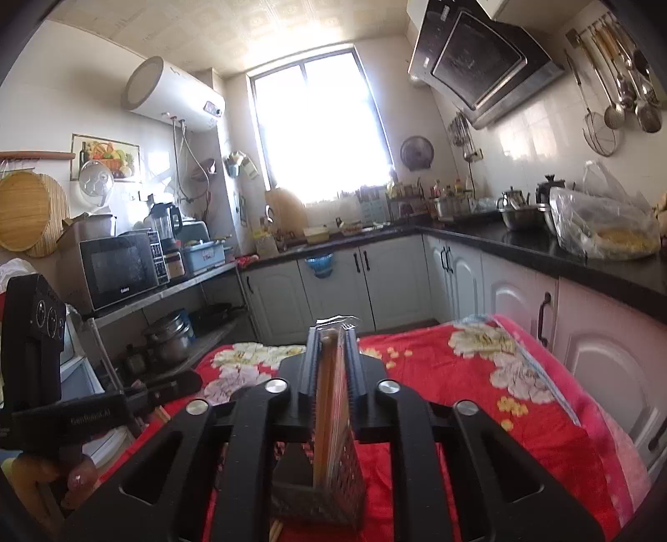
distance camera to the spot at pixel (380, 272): 160.1 cm.
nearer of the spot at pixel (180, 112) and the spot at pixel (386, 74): The spot at pixel (180, 112).
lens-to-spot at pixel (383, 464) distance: 24.0 cm.
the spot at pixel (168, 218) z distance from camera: 113.5 cm.
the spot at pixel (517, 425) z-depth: 21.6 cm.
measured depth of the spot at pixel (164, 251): 108.1 cm.
